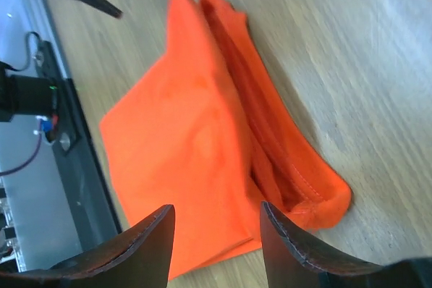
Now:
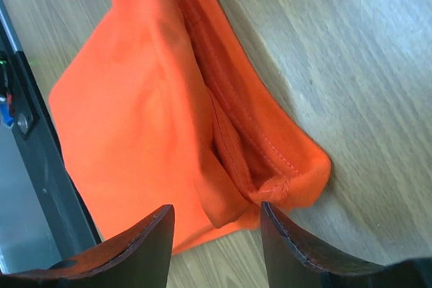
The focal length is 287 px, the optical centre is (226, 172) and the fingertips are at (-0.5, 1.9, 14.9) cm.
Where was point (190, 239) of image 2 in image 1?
[221, 254]
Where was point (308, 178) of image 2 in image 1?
[331, 204]
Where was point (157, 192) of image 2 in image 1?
[197, 211]
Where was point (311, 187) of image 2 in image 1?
[334, 211]
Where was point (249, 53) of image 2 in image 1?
[283, 97]
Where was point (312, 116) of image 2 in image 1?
[336, 152]
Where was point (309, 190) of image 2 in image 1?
[332, 214]
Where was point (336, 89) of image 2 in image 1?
[357, 132]
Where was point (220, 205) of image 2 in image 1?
[254, 223]
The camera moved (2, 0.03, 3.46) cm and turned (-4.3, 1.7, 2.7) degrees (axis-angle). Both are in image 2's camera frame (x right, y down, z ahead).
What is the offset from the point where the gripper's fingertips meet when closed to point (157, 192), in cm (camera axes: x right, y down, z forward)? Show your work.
In image 1: (197, 211)
Lens distortion: small
Corrected for the turn = (197, 211) rotated by (4.3, -1.7, -2.7) degrees = (190, 191)
Parallax in x = 190 - 157 = 33 px
Pixels from centre = 190 - 226 = -36 px
Depth = (focal length · move right - pixels from centre · move ahead) / parallax = (287 · 2 - (-36) · 3.46) / 33 = (574 - (-124.56)) / 33 = 698.56 / 33 = 21.2 cm
Right of the camera = (x - centre x) · depth / focal length = (157 - 226) · 21.2 / 287 = -5.1 cm
Down from the camera = (y - centre y) · depth / focal length = (192 - 172) · 21.2 / 287 = 1.5 cm
From the fingertips = (right, down, depth) - fingertips = (-5.1, 1.5, 21.2) - (-0.5, 1.9, 14.9) = (-4.6, -0.4, 6.3) cm
Between the fingers? no
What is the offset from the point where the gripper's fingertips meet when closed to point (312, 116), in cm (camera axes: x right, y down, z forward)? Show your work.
In image 1: (336, 152)
Lens distortion: small
Corrected for the turn = (336, 152) rotated by (4.3, -1.7, -2.7) degrees = (326, 126)
Parallax in x = 326 - 312 = 14 px
Pixels from centre = 326 - 226 = 100 px
Depth = (focal length · move right - pixels from centre · move ahead) / parallax = (287 · 2 - 100 · 3.46) / 14 = (574 - 346) / 14 = 228 / 14 = 16.3 cm
Right of the camera = (x - centre x) · depth / focal length = (312 - 226) · 16.3 / 287 = 4.9 cm
Down from the camera = (y - centre y) · depth / focal length = (116 - 172) · 16.3 / 287 = -3.2 cm
From the fingertips = (right, down, depth) - fingertips = (4.9, -3.2, 16.3) - (-0.5, 1.9, 14.9) = (5.4, -5.1, 1.4) cm
Between the fingers? no
